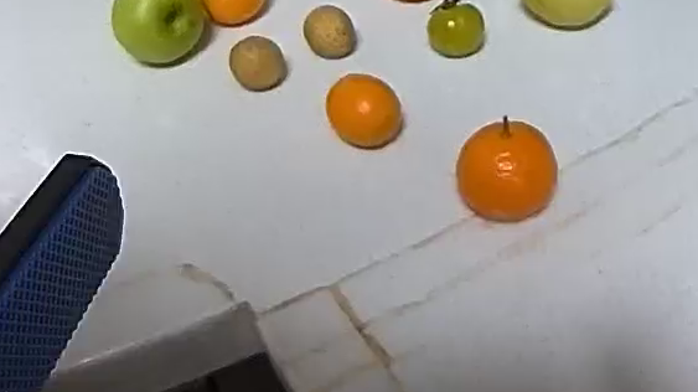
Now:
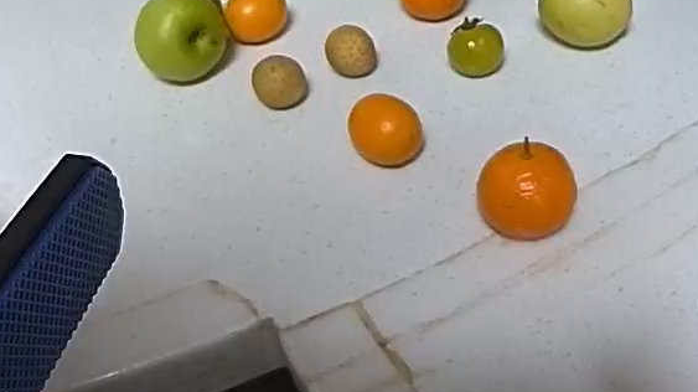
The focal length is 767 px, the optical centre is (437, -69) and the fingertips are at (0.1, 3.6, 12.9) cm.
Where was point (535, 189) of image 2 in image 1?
[514, 169]
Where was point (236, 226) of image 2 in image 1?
[210, 209]
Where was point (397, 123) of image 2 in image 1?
[375, 103]
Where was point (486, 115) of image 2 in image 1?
[466, 95]
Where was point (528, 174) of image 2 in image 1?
[507, 153]
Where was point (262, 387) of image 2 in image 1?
[239, 373]
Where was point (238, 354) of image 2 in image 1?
[214, 339]
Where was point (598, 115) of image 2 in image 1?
[579, 95]
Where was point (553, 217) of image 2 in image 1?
[533, 198]
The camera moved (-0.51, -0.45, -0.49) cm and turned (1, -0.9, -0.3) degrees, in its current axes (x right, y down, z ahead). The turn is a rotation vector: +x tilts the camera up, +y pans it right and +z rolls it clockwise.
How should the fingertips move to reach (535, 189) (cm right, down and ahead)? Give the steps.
In image 1: (514, 169)
Lens distortion: too large to triangulate
Depth by eye ≈ 29.1 cm
Right of the camera ≈ 3.9 cm
Down from the camera ≈ 10.2 cm
From the fingertips = (right, down, depth) - fingertips = (3.9, 10.2, 29.1) - (0.1, 3.6, 12.9) = (3.8, 6.6, 16.2) cm
Between the fingers? no
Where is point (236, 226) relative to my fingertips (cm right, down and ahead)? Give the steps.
In image 1: (210, 209)
Lens distortion: large, but it has little effect on this depth
Without the rotation = (210, 209) rotated by (-1, 0.9, 0.3) degrees = (220, 222)
Disparity in x = 220 - 236 = -16 px
Pixels from centre = 220 - 437 = -217 px
Depth = (focal length × move right - pixels from centre × move ahead) / disparity = (767 × (-0.51) - (-217) × (-0.49)) / (-16) = (-391.17 - 106.33) / (-16) = -497.5 / (-16) = 31.1 cm
Right of the camera ≈ -8.8 cm
Down from the camera ≈ 12.9 cm
From the fingertips = (right, down, depth) - fingertips = (-8.8, 12.9, 31.1) - (0.1, 3.6, 12.9) = (-8.9, 9.3, 18.2) cm
Between the fingers? no
